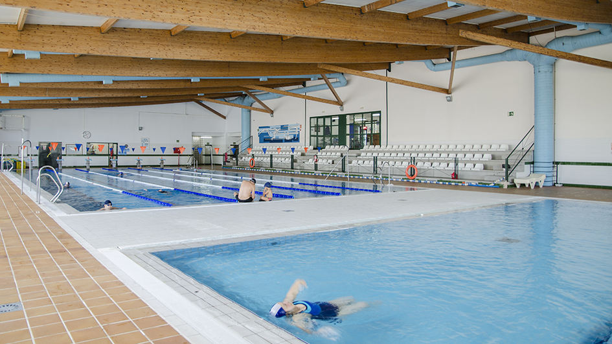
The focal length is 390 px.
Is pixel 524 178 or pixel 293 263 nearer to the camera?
pixel 293 263

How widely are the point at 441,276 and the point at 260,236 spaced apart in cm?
221

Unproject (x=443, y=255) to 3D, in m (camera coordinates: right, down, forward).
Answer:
(1.58, 0.96, 4.52)

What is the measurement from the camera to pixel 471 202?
8570 mm

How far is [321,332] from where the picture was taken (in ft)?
9.43

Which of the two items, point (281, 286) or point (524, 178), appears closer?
point (281, 286)

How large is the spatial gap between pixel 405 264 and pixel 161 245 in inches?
106

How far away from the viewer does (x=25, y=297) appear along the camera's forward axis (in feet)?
8.78

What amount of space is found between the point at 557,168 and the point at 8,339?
47.2 ft

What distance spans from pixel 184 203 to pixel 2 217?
161 inches

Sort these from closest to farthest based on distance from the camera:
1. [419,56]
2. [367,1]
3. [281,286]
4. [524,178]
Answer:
[281,286] → [367,1] → [524,178] → [419,56]

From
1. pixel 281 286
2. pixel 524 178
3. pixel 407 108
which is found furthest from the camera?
pixel 407 108

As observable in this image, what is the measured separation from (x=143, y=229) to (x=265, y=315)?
8.83 ft

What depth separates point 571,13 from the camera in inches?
337

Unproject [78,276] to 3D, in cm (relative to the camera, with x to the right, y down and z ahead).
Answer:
(-180, 83, 310)

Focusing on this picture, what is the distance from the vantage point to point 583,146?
1209cm

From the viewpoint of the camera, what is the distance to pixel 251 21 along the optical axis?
7.55 m

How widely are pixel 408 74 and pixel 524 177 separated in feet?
22.7

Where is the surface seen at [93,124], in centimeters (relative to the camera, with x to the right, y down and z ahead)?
(-1330, -300, 2452)

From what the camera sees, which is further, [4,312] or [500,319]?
[500,319]

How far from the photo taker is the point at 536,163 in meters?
12.4

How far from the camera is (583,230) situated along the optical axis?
5.72 metres

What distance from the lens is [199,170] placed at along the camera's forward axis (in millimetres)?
21500
